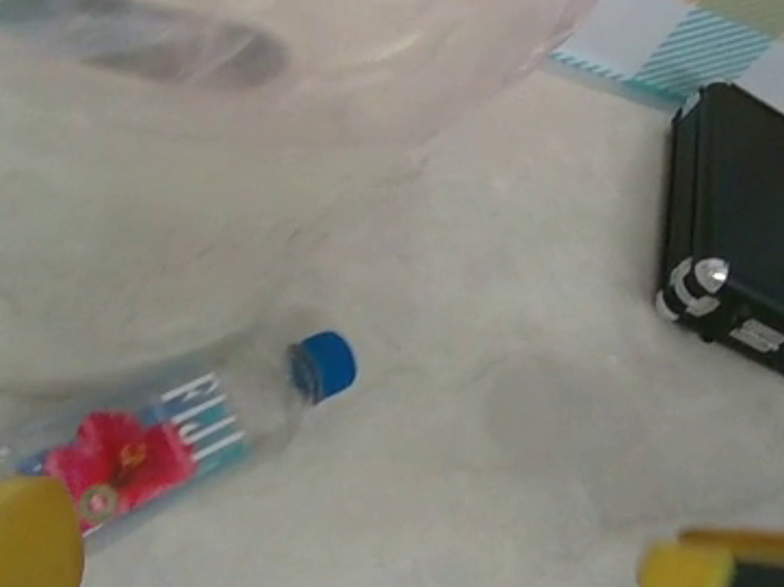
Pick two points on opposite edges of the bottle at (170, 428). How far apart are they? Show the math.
Physical size ~ 5.1 cm
Edges: (146, 371), (193, 483)
Size in pixels = sqrt((193 - 146)**2 + (483 - 371)**2) = 121 px
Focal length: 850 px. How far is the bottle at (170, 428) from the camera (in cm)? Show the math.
Distance from the camera = focal length * physical size / size in pixels = 850 * 5.1 / 121 = 35.8 cm
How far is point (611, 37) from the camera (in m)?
0.702
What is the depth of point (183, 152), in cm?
21.8
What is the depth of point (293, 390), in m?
0.430
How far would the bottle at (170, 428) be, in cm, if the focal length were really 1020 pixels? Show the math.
Distance from the camera = focal length * physical size / size in pixels = 1020 * 5.1 / 121 = 43.0 cm
